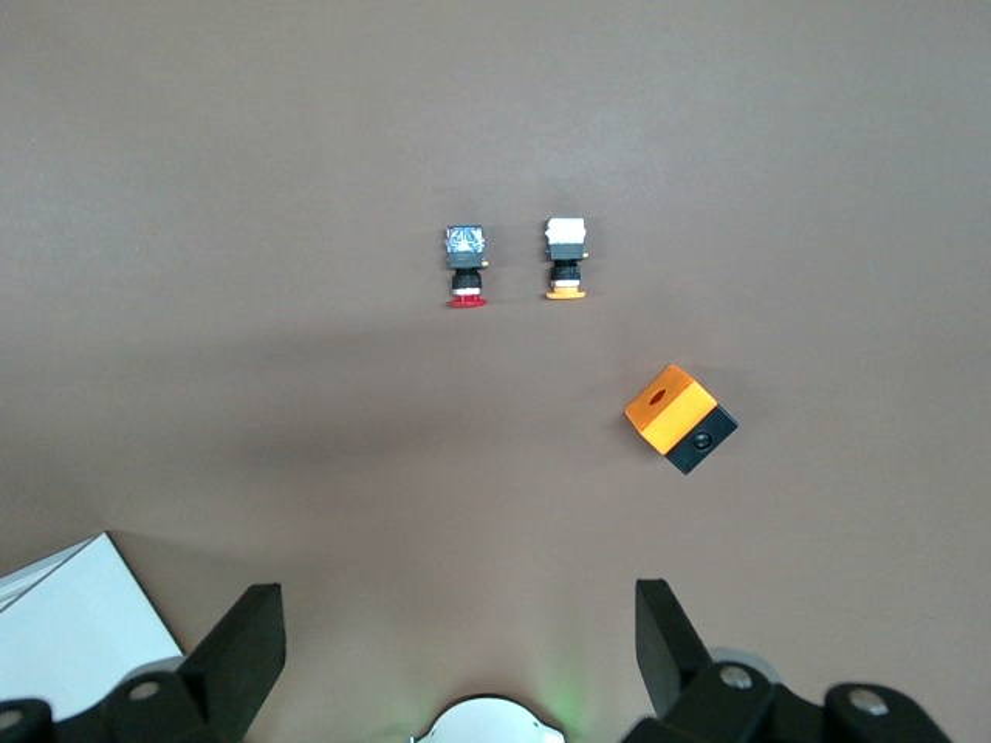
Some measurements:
**Question:** Along the line the hand is pointing, how far ahead of the fingertips does the button @ 465,267 lie? Tell me briefly.
**Answer:** 426 millimetres in the pointing direction.

